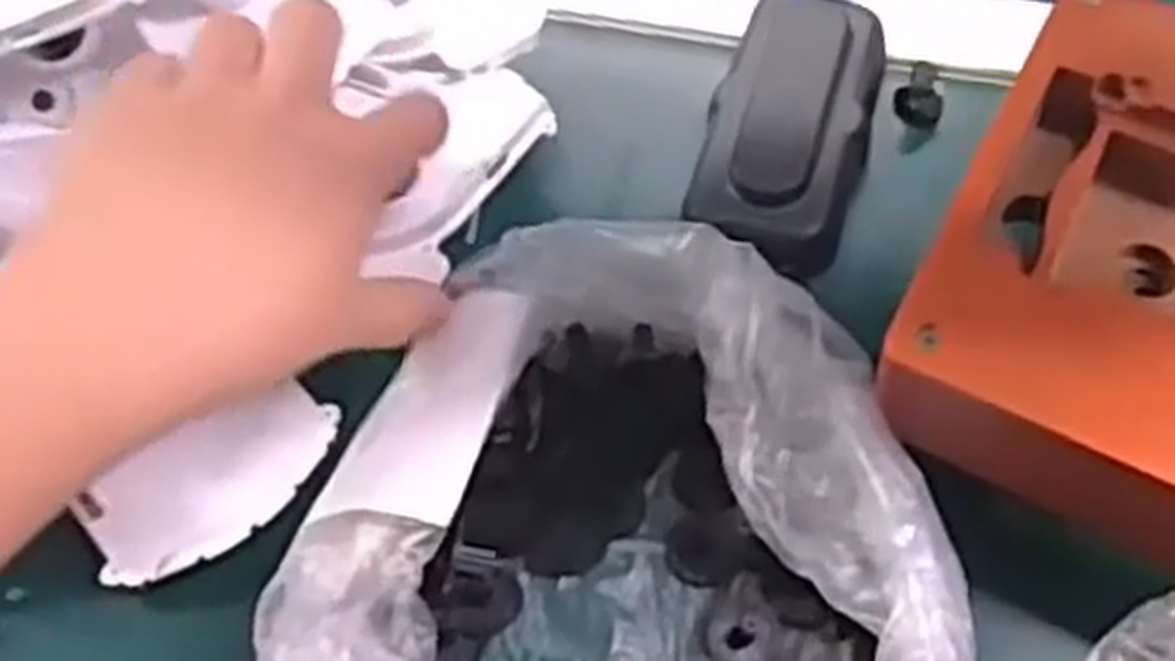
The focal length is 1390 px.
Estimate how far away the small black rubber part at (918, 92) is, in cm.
48.0
